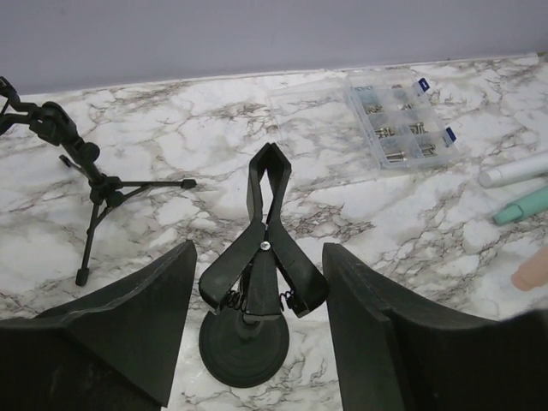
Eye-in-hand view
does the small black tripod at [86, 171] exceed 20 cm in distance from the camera yes
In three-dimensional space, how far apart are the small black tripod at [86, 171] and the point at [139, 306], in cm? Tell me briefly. Roughly 34.7 cm.
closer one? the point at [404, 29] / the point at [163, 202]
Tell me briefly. The point at [163, 202] sits closer.
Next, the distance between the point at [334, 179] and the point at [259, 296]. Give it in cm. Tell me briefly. That's roughly 42.4 cm.
